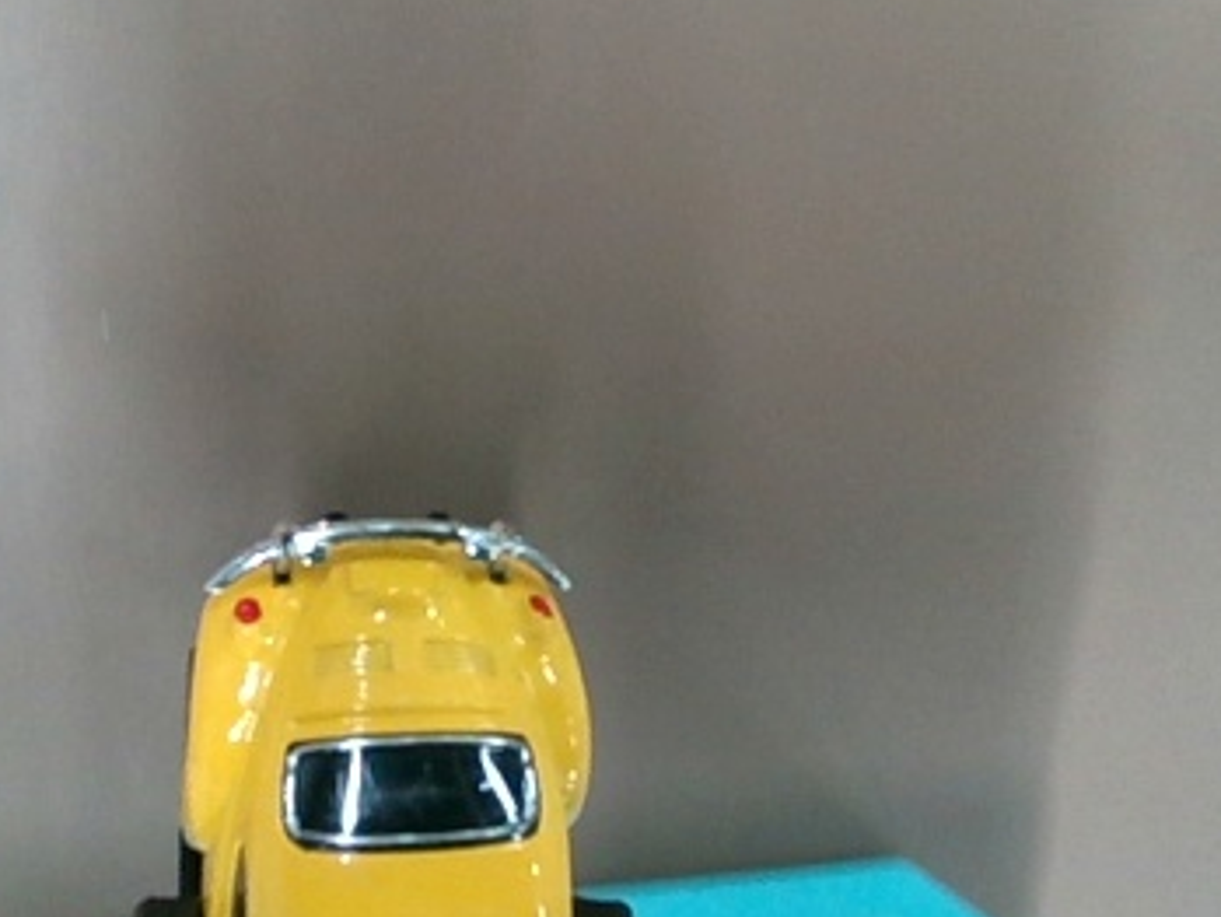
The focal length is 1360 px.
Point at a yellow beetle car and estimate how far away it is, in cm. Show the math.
Pixel: (390, 694)
Opposite edges: (203, 901), (567, 905)
Span in pixels = √((567 − 203)² + (905 − 901)²) = 364 px
True span ≈ 3.9 cm
Distance from the camera = focal length × true span / span in pixels = 1360 × 3.9 / 364 = 14.6 cm
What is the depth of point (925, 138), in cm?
32.5
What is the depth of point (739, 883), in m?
0.36
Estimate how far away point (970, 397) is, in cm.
34.6
